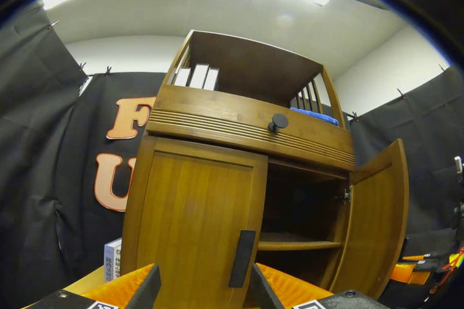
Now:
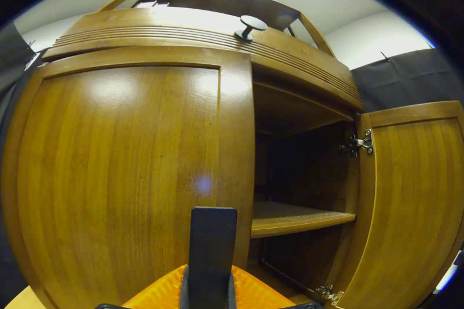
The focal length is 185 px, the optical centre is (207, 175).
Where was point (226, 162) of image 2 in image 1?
[259, 207]
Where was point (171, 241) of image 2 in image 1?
[231, 241]
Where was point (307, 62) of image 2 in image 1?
[313, 142]
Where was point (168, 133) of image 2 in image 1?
[236, 193]
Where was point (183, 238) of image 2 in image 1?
[236, 240]
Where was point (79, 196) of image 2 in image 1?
[192, 218]
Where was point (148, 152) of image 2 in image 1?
[226, 201]
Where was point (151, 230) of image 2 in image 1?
[223, 235]
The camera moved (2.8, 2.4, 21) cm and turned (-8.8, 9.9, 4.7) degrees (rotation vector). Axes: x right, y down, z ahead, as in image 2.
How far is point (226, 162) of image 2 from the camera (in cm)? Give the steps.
In image 1: (259, 207)
Lens distortion: too large to triangulate
Estimated depth ≈ 16.4 cm
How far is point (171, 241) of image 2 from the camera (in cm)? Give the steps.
In image 1: (231, 241)
Lens distortion: too large to triangulate
Estimated depth ≈ 15.0 cm
